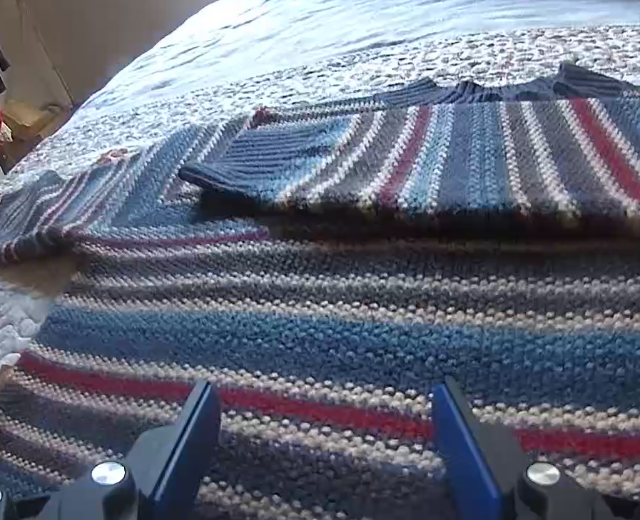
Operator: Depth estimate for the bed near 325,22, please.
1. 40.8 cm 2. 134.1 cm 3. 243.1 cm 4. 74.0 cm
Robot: 4
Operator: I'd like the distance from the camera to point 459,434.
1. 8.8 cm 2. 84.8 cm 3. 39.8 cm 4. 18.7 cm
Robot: 1
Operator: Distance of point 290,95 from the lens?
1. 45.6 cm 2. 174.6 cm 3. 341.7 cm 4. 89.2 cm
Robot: 1
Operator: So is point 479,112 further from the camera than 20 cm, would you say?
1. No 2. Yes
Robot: 2
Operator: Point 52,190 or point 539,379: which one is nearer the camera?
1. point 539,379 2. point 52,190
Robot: 1
